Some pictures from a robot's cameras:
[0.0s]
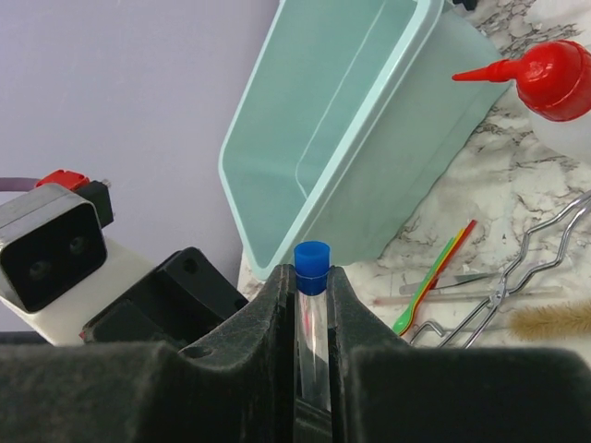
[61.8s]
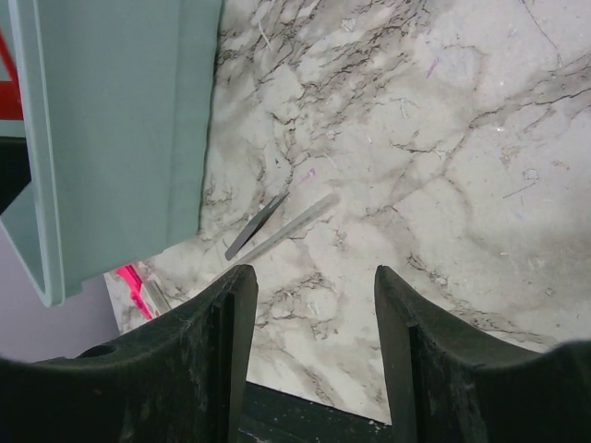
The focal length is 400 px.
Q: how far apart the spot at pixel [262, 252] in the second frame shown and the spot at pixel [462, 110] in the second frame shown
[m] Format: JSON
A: {"value_m": 0.209}
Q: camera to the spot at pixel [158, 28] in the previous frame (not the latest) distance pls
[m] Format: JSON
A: {"value_m": 0.699}
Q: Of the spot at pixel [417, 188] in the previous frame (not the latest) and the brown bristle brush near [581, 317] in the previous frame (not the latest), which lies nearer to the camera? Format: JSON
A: {"value": "brown bristle brush near [581, 317] in the previous frame (not the latest)"}
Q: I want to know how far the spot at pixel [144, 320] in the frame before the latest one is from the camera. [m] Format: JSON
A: {"value_m": 0.179}
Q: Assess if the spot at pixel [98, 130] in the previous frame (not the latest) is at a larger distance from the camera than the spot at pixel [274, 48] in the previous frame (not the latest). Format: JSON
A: {"value": true}
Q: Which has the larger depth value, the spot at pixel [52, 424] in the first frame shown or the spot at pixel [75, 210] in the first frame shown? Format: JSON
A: {"value": "spot at pixel [75, 210] in the first frame shown"}
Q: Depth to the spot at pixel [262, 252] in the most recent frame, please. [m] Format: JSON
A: {"value_m": 0.354}
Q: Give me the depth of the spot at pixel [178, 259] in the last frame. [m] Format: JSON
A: {"value_m": 0.483}
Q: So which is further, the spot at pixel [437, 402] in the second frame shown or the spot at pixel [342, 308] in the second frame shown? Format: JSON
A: {"value": "spot at pixel [342, 308] in the second frame shown"}
